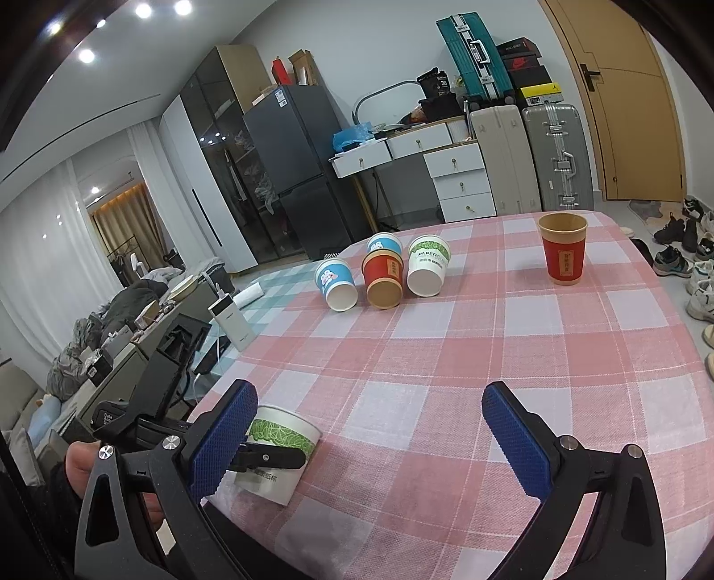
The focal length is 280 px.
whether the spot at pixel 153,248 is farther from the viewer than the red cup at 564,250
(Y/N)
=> Y
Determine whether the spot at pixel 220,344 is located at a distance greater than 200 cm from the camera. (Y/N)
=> N
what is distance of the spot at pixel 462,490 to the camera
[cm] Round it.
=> 17 cm
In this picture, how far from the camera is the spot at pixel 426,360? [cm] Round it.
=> 31 cm
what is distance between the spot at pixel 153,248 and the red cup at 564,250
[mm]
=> 5107 mm
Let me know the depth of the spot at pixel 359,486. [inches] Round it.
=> 8 in
